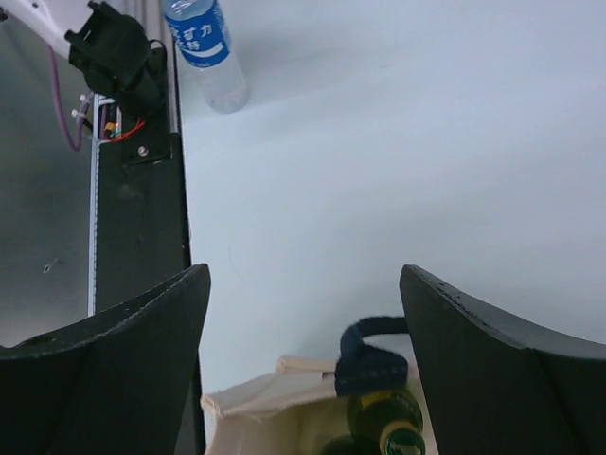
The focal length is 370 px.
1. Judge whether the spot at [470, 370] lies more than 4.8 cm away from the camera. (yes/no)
yes
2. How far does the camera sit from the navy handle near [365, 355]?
~18.4 cm
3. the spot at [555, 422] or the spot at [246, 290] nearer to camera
the spot at [555, 422]
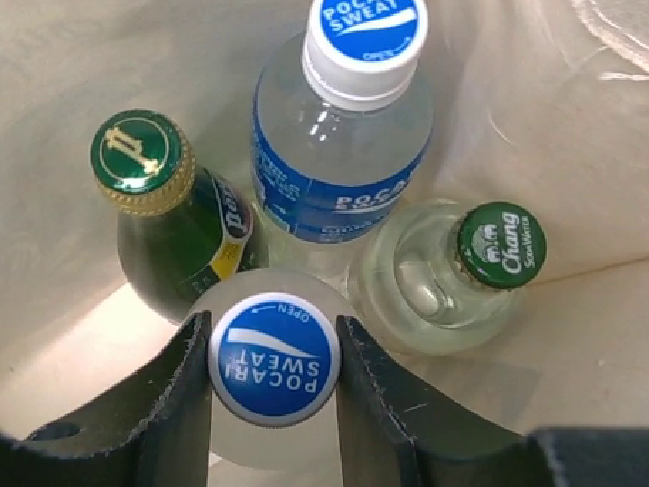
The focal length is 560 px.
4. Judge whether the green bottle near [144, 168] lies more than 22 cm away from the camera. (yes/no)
no
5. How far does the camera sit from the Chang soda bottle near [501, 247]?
~17.2 cm
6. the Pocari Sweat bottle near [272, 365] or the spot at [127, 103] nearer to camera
the Pocari Sweat bottle near [272, 365]
